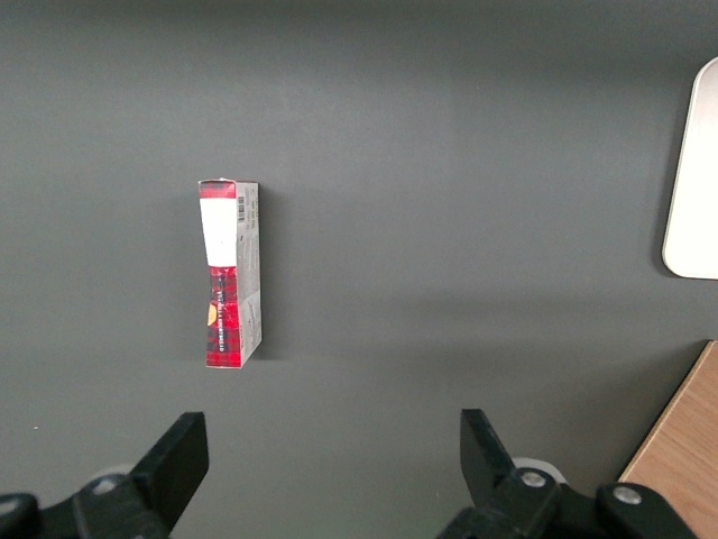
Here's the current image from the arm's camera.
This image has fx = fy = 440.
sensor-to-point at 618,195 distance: 53.0 centimetres
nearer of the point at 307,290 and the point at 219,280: the point at 219,280
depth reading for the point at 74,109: 51.2 centimetres
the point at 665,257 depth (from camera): 54.1 centimetres
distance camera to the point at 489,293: 55.6 centimetres
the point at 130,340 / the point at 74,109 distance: 29.0 centimetres
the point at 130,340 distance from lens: 56.9 centimetres
